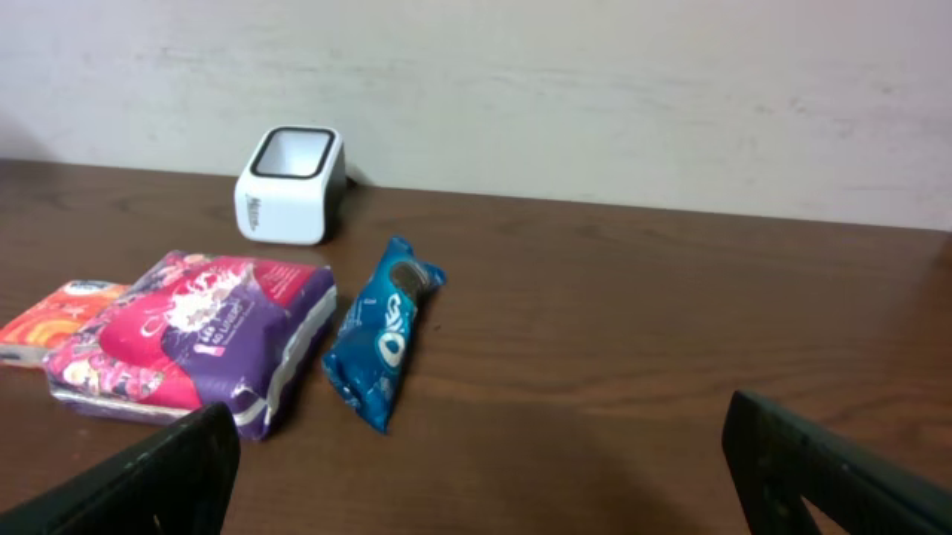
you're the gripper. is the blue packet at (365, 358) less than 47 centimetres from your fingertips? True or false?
True.
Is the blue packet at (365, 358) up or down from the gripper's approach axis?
Down.
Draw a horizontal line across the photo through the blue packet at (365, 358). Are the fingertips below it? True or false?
True.
